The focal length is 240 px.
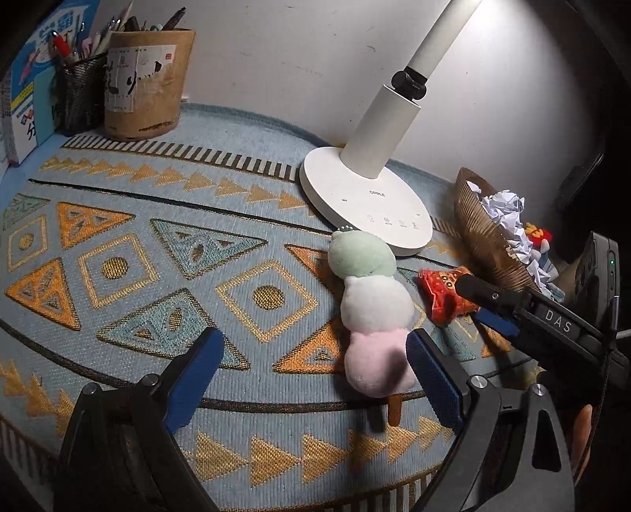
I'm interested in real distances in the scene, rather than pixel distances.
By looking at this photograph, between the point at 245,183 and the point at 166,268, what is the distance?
0.106 metres

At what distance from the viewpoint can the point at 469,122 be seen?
26.1cm

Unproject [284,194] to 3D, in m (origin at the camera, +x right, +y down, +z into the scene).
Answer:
(-0.026, -0.061, 0.208)

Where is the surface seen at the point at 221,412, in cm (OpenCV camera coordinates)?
(-4.4, 7.2, 9.5)

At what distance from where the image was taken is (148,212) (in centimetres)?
14.3

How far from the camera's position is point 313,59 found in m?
0.207

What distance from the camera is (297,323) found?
14.1 centimetres

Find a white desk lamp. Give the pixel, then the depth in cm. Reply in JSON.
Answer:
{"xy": [367, 201], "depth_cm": 22.1}

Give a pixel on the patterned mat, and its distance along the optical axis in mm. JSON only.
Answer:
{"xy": [158, 276], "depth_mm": 122}

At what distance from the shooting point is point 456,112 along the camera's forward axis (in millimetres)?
252

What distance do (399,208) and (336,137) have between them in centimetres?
13.6

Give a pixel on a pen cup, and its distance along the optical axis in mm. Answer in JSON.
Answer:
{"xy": [144, 87], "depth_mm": 138}

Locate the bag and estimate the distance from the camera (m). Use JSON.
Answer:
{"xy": [442, 295], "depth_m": 0.183}

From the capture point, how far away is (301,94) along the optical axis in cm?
24.4

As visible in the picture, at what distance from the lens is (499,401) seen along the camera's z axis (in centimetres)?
5.2

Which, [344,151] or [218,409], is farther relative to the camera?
[344,151]

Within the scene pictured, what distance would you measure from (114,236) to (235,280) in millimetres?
92

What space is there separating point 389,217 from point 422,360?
0.156 metres

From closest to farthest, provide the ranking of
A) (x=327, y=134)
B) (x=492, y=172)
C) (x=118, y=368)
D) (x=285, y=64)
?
(x=118, y=368), (x=285, y=64), (x=327, y=134), (x=492, y=172)

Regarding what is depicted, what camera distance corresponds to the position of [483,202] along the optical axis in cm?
26.3

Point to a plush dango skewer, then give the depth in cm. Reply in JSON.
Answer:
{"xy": [373, 311], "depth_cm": 13.1}

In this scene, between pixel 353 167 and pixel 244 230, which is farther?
pixel 353 167
